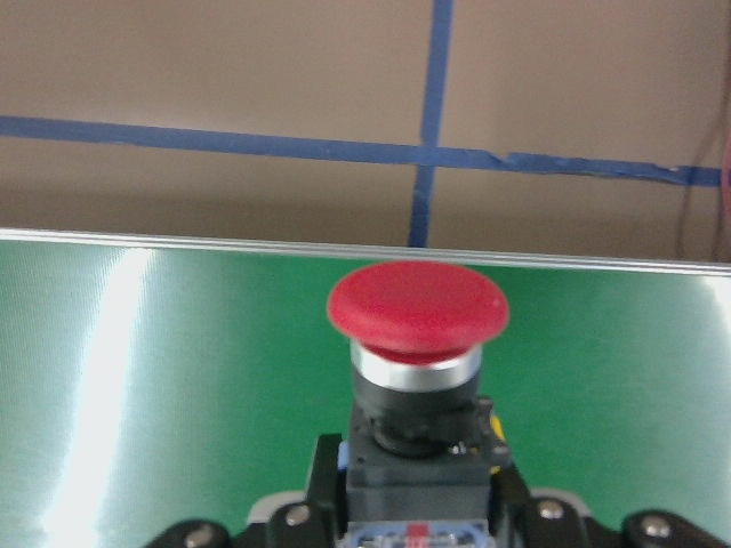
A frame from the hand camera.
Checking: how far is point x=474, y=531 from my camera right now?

About 105 mm.

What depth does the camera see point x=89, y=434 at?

About 222 mm.

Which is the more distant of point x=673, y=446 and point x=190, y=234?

Point x=190, y=234.

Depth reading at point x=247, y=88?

About 262 mm.

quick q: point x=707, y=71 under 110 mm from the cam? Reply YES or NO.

NO.

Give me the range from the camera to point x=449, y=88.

About 265 mm.

